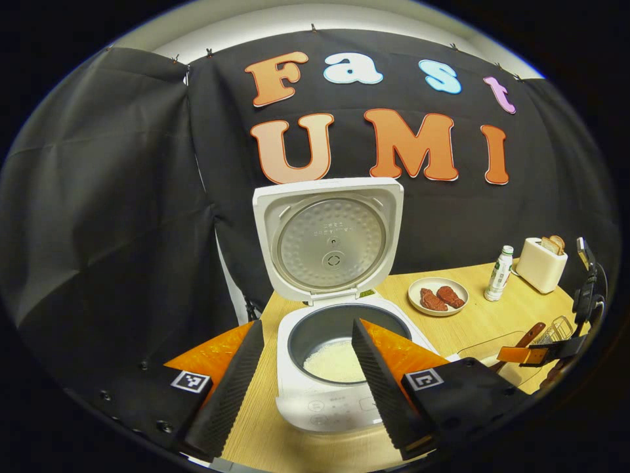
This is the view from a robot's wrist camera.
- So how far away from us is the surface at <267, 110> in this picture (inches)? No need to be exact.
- 28in.
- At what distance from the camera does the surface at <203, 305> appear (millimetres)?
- 792mm.
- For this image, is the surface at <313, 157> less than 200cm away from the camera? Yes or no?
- Yes.
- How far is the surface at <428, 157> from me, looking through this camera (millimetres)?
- 660mm.
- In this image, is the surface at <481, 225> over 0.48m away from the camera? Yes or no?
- Yes.
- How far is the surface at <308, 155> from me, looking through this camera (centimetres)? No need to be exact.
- 76cm.
